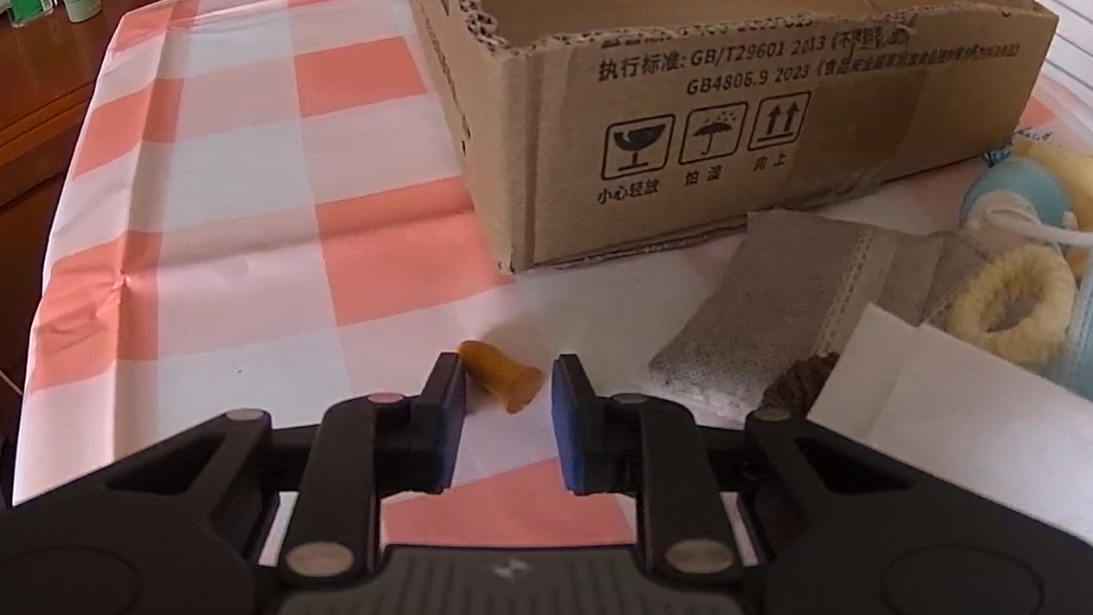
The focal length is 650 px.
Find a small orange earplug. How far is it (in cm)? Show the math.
Pixel: (502, 378)
Edges: (466, 341), (533, 399)
Apparent span = √((533 − 466)² + (399 − 341)²) = 89 px
Real span ≈ 2.3 cm
Depth = focal length × real span / apparent span = 650 × 2.3 / 89 = 16.8 cm
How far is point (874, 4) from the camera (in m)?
0.312
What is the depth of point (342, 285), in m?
0.193
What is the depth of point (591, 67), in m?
0.149
